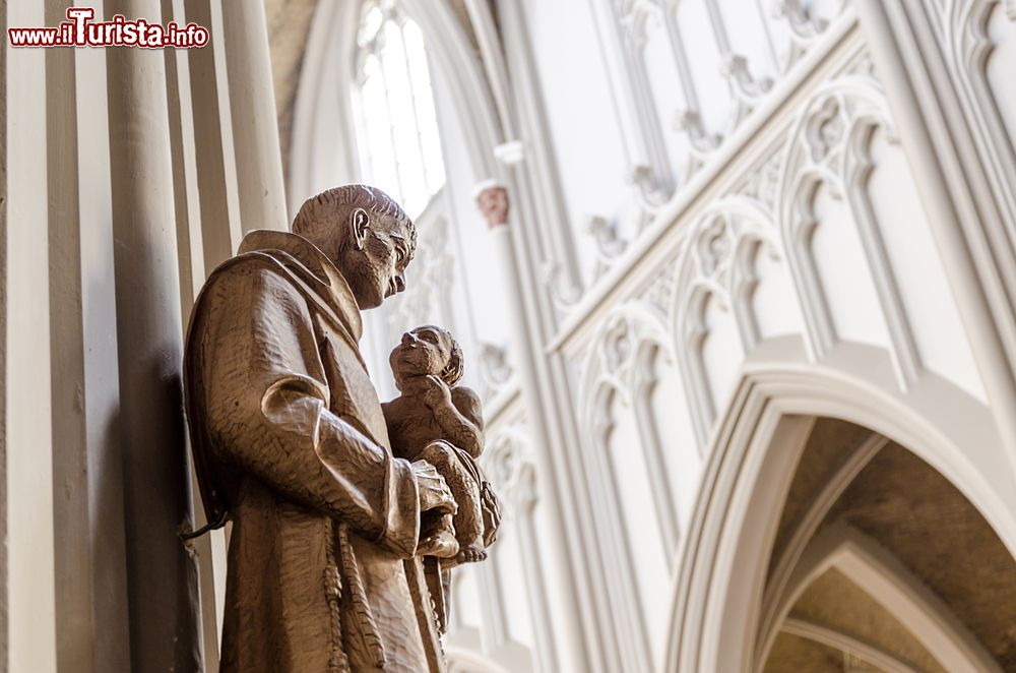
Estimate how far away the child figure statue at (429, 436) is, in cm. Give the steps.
Edge pixels: (412, 329), (471, 562)
Physical size ≈ 33.1 cm
Size in pixels = √((471 - 412)² + (562 - 329)²) = 240 px
Focal length ≈ 1330 px
Depth = focal length · physical size / size in pixels = 1330 · 33.1 / 240 = 183.4 cm
